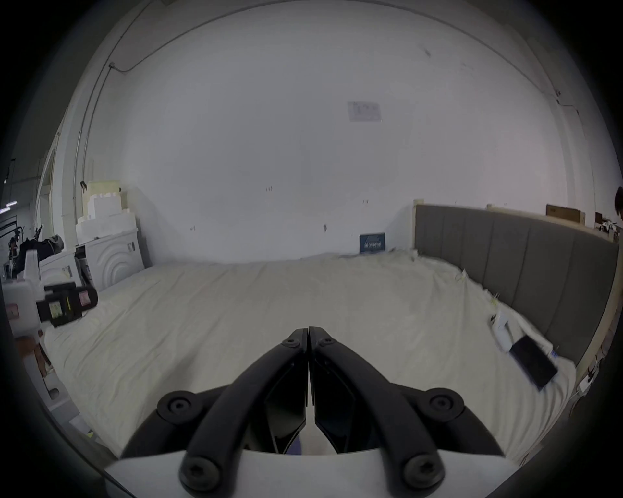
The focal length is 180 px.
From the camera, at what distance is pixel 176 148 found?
41.70 inches

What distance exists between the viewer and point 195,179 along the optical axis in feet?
3.688

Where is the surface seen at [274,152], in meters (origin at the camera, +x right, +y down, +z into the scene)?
(-0.243, -0.627, 1.075)

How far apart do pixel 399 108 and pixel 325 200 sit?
886 mm

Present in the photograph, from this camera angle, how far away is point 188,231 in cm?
122.2

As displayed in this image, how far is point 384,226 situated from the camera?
1167 millimetres

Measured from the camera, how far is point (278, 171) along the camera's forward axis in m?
1.104

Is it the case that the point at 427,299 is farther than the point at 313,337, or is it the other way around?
the point at 427,299

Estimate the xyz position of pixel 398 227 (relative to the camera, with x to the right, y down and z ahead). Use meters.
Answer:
(0.593, -0.149, 1.163)

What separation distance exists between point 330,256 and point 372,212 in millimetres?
396

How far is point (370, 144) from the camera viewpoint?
1040mm

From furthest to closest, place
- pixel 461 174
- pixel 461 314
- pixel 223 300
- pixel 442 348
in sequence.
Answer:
1. pixel 461 174
2. pixel 223 300
3. pixel 461 314
4. pixel 442 348

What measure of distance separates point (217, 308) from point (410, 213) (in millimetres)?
1244

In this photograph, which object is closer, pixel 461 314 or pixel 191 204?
pixel 461 314

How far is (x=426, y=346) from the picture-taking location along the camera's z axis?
13.51 inches

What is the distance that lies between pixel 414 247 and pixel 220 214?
1330 millimetres

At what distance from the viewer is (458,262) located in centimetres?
62.7

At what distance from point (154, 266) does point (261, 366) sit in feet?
5.368

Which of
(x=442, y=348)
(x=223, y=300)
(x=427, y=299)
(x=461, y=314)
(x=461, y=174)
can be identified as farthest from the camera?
(x=461, y=174)

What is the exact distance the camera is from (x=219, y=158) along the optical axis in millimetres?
1086

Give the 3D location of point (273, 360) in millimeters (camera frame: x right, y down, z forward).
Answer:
(-17, 48, 70)

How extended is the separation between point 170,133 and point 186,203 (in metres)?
0.666

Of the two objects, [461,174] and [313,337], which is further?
[461,174]
